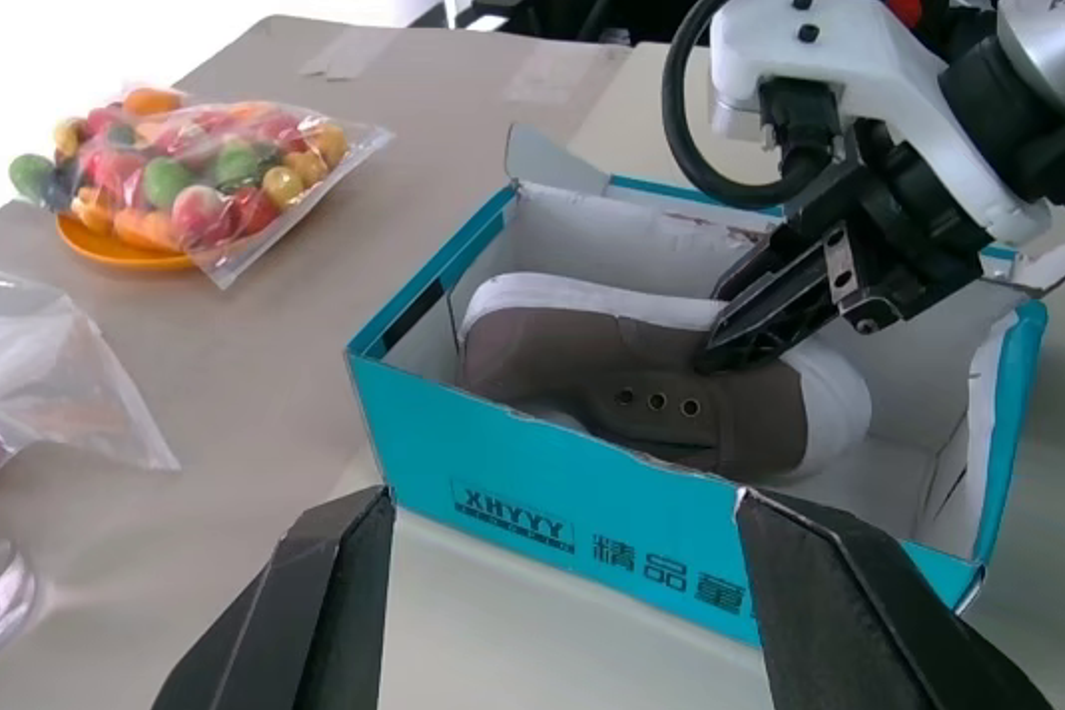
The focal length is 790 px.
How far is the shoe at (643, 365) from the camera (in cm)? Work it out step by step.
Actual size ~ 14.1 cm
Edge pixels: (469, 307), (863, 438)
Apparent size = sqrt((863 - 469)**2 + (438 - 307)**2) = 415 px
Depth = focal length * actual size / apparent size = 790 * 14.1 / 415 = 26.8 cm
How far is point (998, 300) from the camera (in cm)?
25.0
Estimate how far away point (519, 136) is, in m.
0.325
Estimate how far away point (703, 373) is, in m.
0.263
